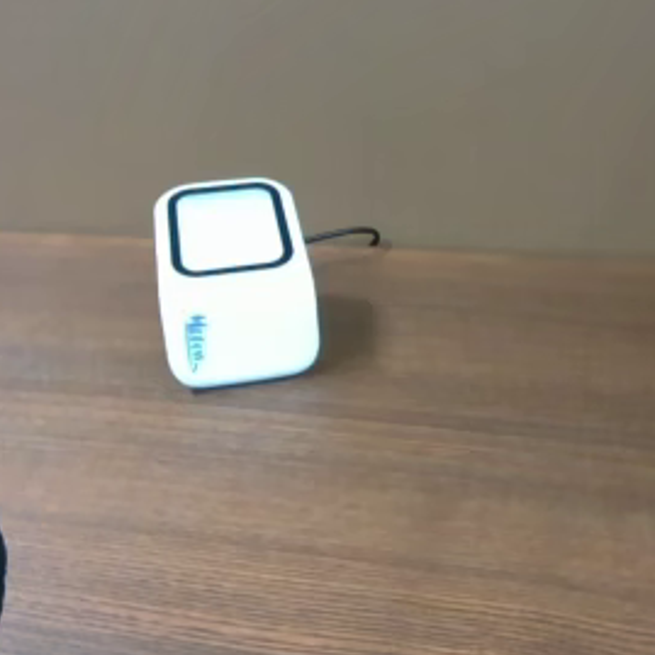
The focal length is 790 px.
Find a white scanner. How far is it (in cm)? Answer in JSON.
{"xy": [237, 288], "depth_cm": 46.3}
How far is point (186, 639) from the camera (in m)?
0.314
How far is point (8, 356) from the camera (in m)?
0.514
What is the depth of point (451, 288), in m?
0.587
